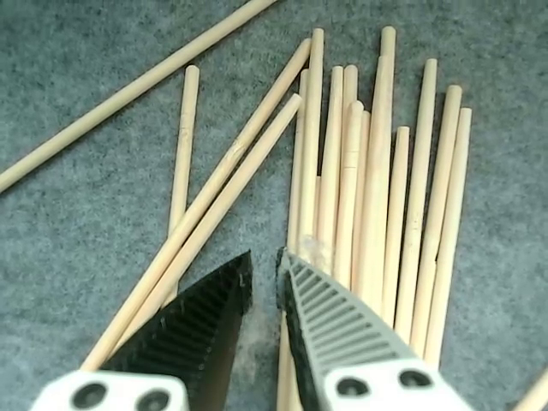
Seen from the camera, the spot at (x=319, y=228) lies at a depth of 138 millimeters.
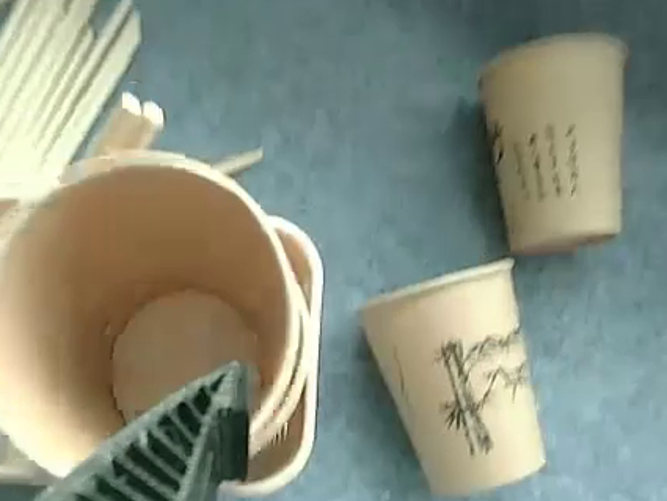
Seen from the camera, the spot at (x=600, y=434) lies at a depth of 367 millimeters.
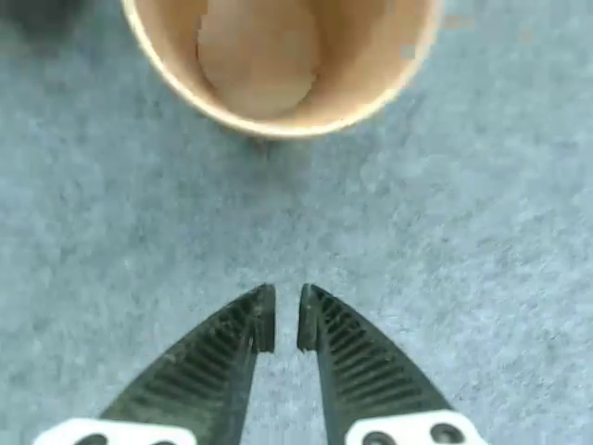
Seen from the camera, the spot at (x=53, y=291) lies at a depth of 187 millimeters.
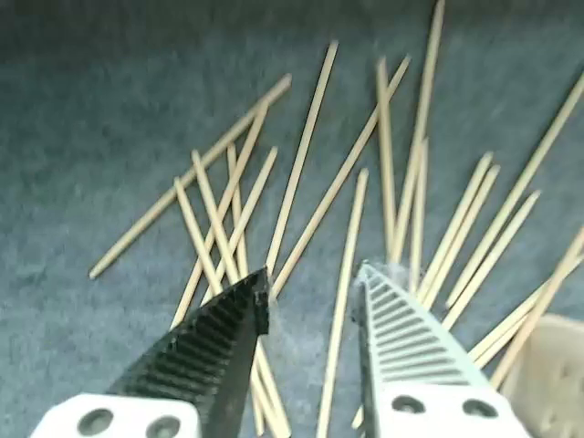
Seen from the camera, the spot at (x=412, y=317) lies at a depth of 102 millimeters.
